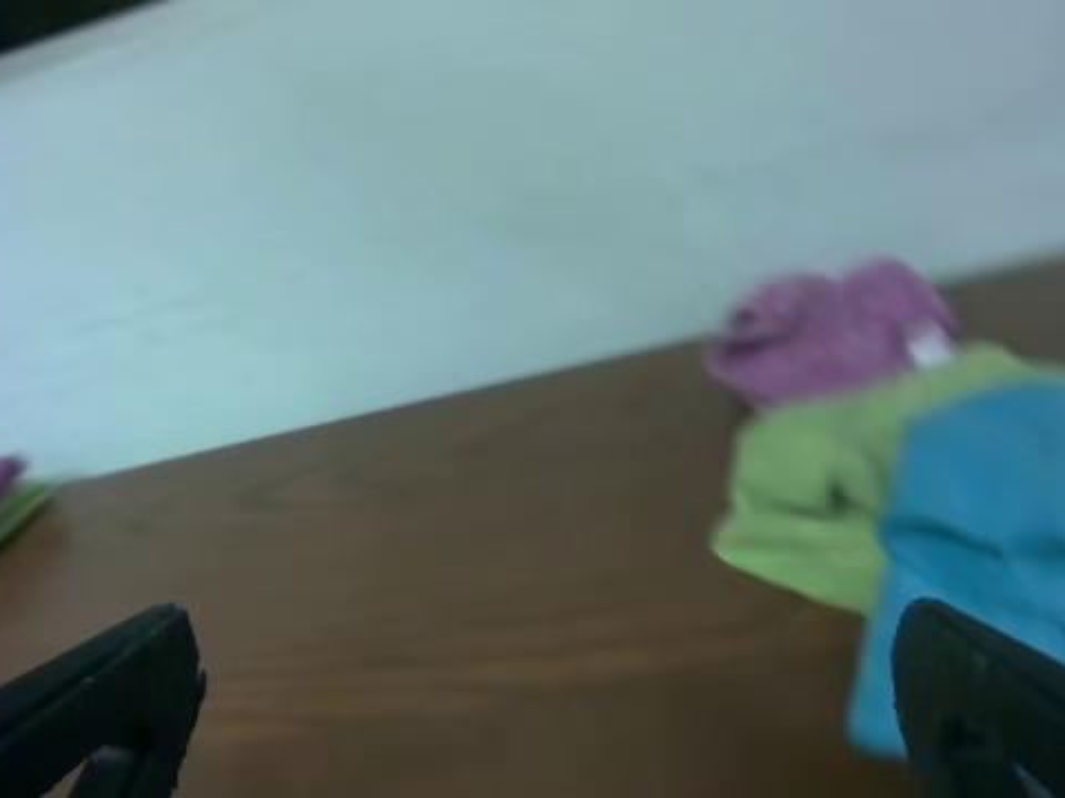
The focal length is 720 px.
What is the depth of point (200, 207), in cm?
63.1
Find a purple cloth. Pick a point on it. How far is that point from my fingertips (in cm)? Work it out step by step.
Where the fingertips would meet: at (533, 660), depth ≈ 9.5 cm
Purple cloth: at (810, 344), depth ≈ 49.4 cm
Forward = object depth - fingertip depth = 49.4 - 9.5 = 39.9 cm
Right of the fingertips ≈ 19.0 cm
Down from the fingertips ≈ -7.0 cm
Distance = sqrt(forward^2 + right^2 + down^2) = sqrt(39.9^2 + 19.0^2 + (-7.0)^2) = 44.7 cm
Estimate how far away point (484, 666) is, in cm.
38.4
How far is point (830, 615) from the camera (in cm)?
35.6
